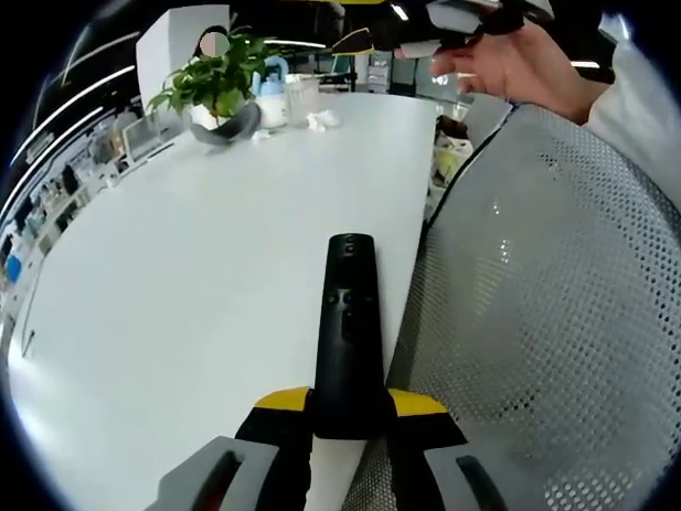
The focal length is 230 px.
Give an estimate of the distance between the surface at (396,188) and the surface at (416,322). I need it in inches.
Around 6.8 in.
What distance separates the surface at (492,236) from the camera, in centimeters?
That's 13.6 cm.
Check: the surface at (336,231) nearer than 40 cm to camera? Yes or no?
Yes
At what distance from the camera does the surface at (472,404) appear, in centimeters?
Roughly 9.4 cm from the viewpoint.
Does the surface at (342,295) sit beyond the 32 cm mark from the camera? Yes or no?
No
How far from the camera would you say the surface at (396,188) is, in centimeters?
Maybe 27.5 cm.
